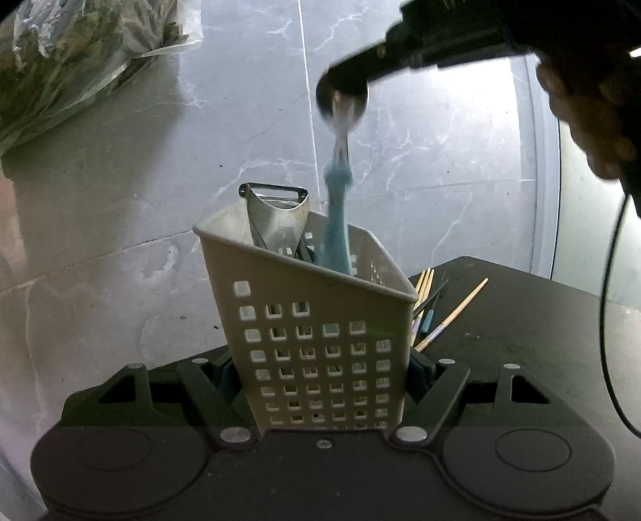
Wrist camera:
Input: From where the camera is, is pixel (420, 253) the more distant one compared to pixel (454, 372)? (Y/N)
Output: Y.
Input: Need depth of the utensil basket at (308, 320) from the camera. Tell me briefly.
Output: 10.0cm.
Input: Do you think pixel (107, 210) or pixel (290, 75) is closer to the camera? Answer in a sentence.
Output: That would be pixel (107, 210).
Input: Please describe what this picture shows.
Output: A pale perforated basket holding a peeler and a blue-handled utensil stands before a black gripper, while a hand holds a dark device above it and several thin sticks lie nearby.
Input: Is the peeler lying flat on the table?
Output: No, it is not.
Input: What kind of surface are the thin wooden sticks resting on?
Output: They are resting on a dark, smooth tabletop.
